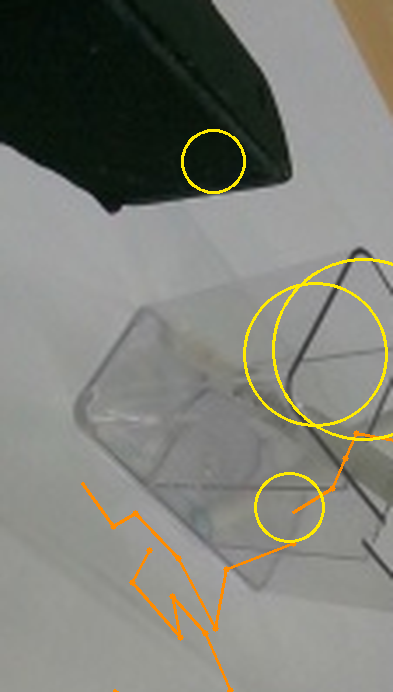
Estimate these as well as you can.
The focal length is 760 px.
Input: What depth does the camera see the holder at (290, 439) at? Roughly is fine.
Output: 21 cm
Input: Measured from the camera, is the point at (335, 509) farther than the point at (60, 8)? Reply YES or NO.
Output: YES
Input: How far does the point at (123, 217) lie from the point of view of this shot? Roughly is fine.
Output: 30 cm
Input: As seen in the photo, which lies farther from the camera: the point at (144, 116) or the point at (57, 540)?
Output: the point at (57, 540)
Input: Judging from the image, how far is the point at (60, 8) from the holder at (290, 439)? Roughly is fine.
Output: 16 cm
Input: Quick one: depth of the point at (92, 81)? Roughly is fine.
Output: 8 cm
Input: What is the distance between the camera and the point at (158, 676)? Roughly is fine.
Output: 28 cm
